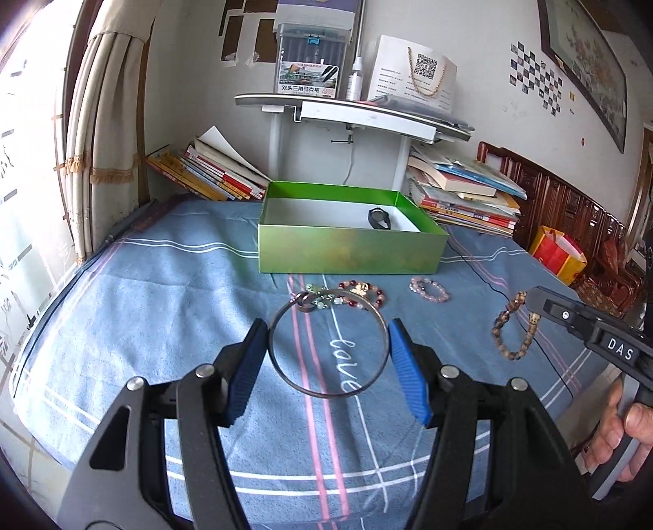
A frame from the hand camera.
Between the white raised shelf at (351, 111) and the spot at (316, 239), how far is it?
22.6 cm
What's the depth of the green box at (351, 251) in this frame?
33.4 cm
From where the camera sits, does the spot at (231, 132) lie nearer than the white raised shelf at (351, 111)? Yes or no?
no
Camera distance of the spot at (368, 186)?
73.4 cm
